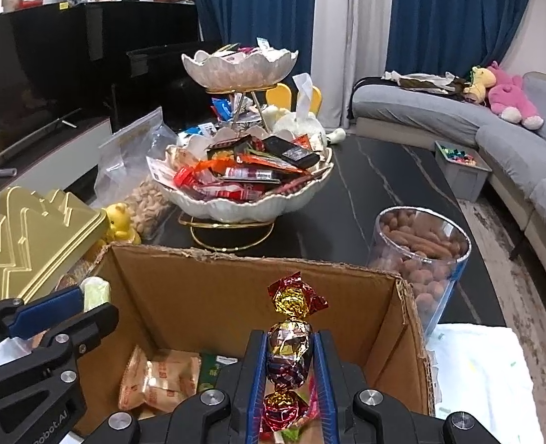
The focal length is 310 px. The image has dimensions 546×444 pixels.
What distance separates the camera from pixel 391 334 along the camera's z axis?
201 millimetres

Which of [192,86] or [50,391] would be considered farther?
[192,86]

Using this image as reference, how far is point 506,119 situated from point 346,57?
1.25 meters

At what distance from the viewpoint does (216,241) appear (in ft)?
1.56

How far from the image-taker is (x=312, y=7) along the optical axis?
1918 millimetres

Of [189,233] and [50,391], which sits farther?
[189,233]

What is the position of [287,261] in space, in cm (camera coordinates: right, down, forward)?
(1.0, 2.7, 21.0)

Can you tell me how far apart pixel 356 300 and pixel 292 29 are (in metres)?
2.40

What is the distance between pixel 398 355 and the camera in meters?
0.18

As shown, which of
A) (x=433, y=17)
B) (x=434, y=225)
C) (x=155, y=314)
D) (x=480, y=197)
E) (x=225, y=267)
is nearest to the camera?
(x=225, y=267)

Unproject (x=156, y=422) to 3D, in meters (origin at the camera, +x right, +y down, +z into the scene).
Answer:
(-0.032, 0.051, 0.064)

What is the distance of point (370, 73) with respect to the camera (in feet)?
7.11

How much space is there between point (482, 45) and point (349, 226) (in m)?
2.43

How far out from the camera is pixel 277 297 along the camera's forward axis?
0.13 meters

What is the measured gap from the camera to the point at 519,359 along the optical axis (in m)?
0.27

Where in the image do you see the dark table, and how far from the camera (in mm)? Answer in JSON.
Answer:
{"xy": [390, 171], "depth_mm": 705}

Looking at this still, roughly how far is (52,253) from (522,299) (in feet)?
4.30

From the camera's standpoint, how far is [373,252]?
281mm
